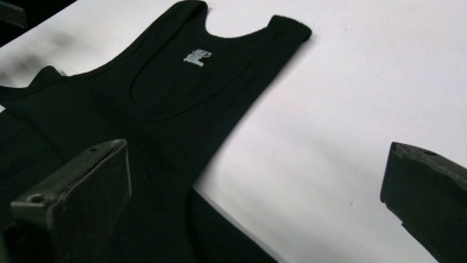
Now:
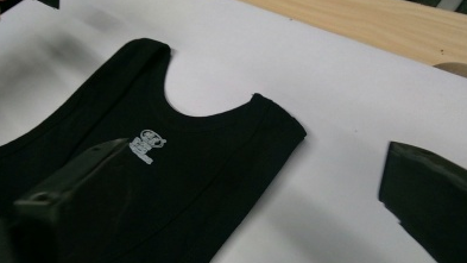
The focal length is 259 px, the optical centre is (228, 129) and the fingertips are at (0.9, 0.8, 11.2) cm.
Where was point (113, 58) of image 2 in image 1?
[164, 14]
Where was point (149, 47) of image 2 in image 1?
[191, 4]
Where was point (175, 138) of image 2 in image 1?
[217, 51]
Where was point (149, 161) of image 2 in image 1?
[201, 64]
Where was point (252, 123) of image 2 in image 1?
[272, 33]
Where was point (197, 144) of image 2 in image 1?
[235, 51]
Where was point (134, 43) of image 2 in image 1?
[179, 3]
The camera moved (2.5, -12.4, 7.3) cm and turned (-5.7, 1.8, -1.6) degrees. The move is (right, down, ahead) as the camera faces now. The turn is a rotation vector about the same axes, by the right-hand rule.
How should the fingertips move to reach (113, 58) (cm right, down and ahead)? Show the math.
Same point in image 1: (164, 14)
Lens distortion: small
Corrected for the turn = (164, 14) rotated by (5.7, -1.8, 1.6) degrees = (156, -22)
Disparity in y = -22 - 58 = -80 px
Pixels from centre = -22 - 129 = -151 px
Depth = (focal length * move down - pixels from centre * move ahead) / disparity = (259 * (-12.4) - (-151) * 7.3) / (-80) = (-3211.6 - (-1102.3)) / (-80) = -2109.3 / (-80) = 26.4 cm
Right of the camera = (x - centre x) * depth / focal length = (113 - 228) * 26.4 / 259 = -11.7 cm
Down from the camera = (y - centre y) * depth / focal length = (58 - 129) * 26.4 / 259 = -7.2 cm
Offset = (right, down, depth) - fingertips = (-11.7, -7.2, 26.4) - (0.9, 0.8, 11.2) = (-12.6, -8.0, 15.2) cm
Between the fingers? no
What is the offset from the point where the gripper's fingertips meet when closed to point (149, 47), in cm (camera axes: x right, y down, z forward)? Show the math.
Same point in image 1: (191, 4)
Lens distortion: small
Corrected for the turn = (191, 4) rotated by (5.7, -1.8, 1.6) degrees = (184, -31)
Disparity in y = -31 - 47 = -78 px
Pixels from centre = -31 - 129 = -160 px
Depth = (focal length * move down - pixels from centre * move ahead) / disparity = (259 * (-12.4) - (-160) * 7.3) / (-78) = (-3211.6 - (-1168)) / (-78) = -2043.6 / (-78) = 26.2 cm
Right of the camera ~ -8.1 cm
Down from the camera ~ -8.4 cm
Offset = (right, down, depth) - fingertips = (-8.1, -8.4, 26.2) - (0.9, 0.8, 11.2) = (-9.0, -9.2, 15.0) cm
Between the fingers? no
